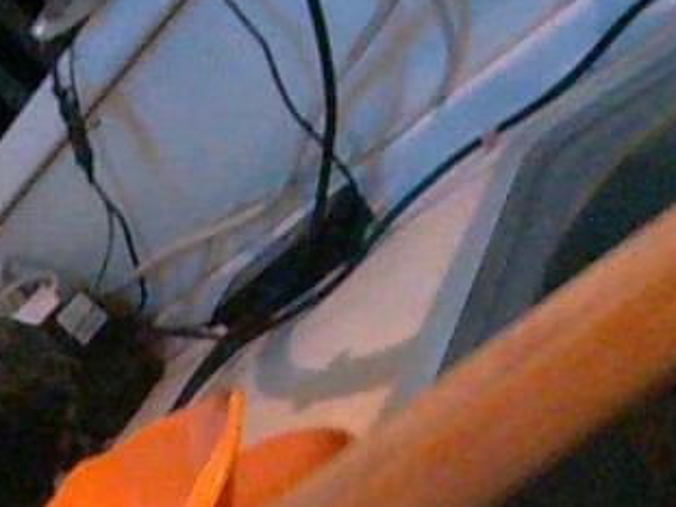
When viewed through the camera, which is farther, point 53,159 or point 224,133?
point 53,159

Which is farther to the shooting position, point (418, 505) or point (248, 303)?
point (248, 303)

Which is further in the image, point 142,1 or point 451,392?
point 142,1

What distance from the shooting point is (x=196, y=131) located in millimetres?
623

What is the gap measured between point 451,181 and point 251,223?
0.18 meters

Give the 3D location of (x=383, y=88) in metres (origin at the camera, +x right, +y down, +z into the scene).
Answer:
(0.028, -0.103, 0.556)

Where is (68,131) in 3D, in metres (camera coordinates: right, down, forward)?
(-0.204, -0.092, 0.656)

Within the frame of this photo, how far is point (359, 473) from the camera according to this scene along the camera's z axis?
83 millimetres

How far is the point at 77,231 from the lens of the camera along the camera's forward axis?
752 millimetres

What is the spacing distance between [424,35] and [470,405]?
0.47 meters

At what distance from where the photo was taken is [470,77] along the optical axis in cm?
54.0

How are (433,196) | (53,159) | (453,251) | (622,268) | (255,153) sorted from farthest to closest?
1. (53,159)
2. (255,153)
3. (433,196)
4. (453,251)
5. (622,268)

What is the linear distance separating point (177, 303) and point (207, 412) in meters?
0.43

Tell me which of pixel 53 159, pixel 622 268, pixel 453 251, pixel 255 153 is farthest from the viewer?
pixel 53 159

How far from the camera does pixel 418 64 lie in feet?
1.79

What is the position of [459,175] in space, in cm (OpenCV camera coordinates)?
(7.2, -4.7, 53.3)

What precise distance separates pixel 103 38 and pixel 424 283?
11.84 inches

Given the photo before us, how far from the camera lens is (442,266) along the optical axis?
1.471 feet

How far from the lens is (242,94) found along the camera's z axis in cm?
58.9

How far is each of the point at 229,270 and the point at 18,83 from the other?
25.3 centimetres

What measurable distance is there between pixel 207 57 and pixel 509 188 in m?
0.23

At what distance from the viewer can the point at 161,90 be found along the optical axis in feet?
2.01

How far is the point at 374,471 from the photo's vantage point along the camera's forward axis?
0.269 ft
